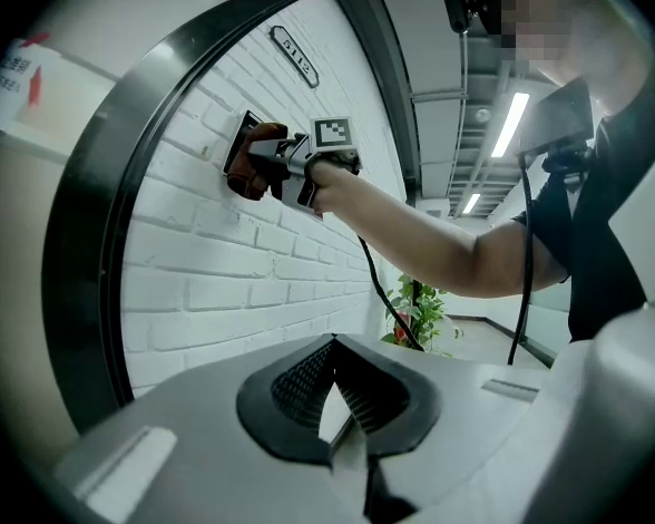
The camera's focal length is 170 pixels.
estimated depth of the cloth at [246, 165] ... 255 millimetres
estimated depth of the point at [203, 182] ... 235 millimetres
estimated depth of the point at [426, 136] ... 1837 millimetres
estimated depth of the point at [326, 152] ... 211 millimetres
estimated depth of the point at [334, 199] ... 235 millimetres
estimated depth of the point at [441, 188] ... 3162 millimetres
